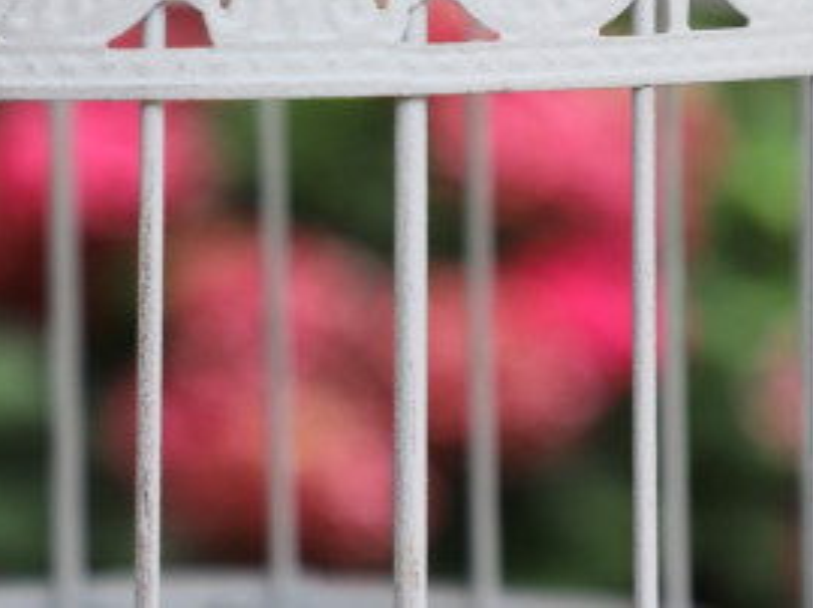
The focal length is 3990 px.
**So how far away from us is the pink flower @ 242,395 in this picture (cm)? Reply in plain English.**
The estimated depth of the pink flower @ 242,395 from the camera is 87.3 cm.

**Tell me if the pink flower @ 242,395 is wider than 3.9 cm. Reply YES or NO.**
YES.

